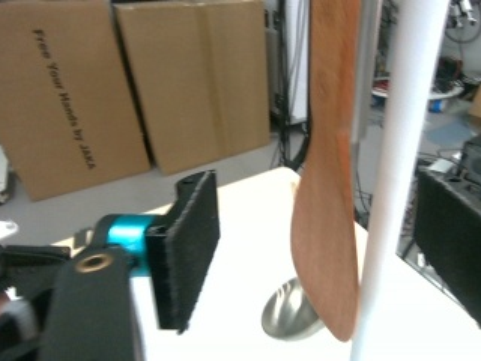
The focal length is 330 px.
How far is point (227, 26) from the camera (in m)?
1.736
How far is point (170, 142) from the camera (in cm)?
186.4
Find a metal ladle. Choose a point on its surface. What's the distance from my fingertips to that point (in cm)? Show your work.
Where the fingertips would meet: at (308, 198), depth ≈ 11.2 cm
Metal ladle: at (290, 319), depth ≈ 27.0 cm
Ahead = object depth - fingertip depth = 27.0 - 11.2 = 15.8 cm
Right of the fingertips ≈ -0.2 cm
Down from the fingertips ≈ 10.9 cm
Total distance = sqrt(ahead^2 + right^2 + down^2) = sqrt(15.8^2 + (-0.2)^2 + 10.9^2) = 19.2 cm
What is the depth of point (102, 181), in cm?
184.6
